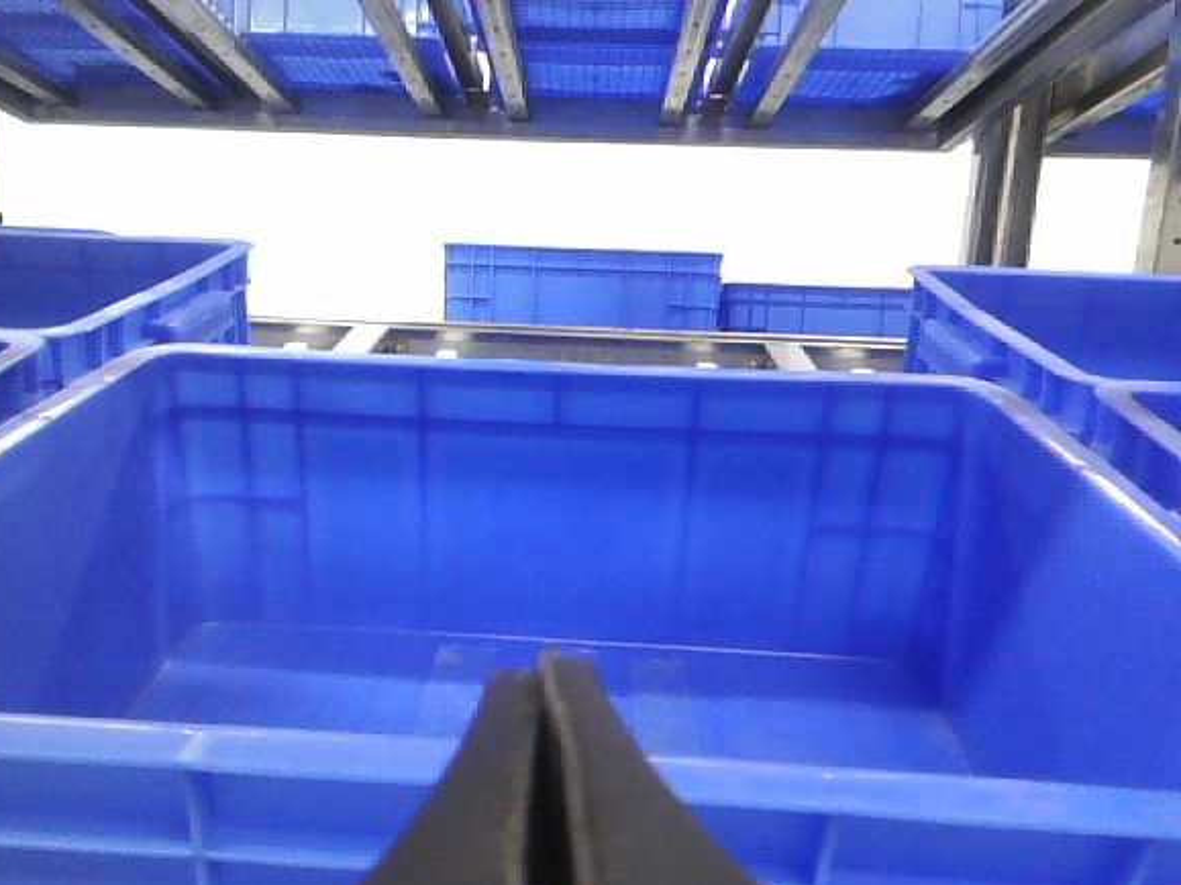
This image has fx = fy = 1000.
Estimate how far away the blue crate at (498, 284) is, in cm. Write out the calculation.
Real size ~ 41.5 cm
Opposite edges: (448, 282), (719, 292)
Apparent size = sqrt((719 - 448)**2 + (292 - 282)**2) = 271 px
Depth = focal length * real size / apparent size = 1000 * 41.5 / 271 = 153.1 cm
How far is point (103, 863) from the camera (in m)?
0.229
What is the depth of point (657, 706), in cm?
50.5
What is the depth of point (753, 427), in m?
0.505
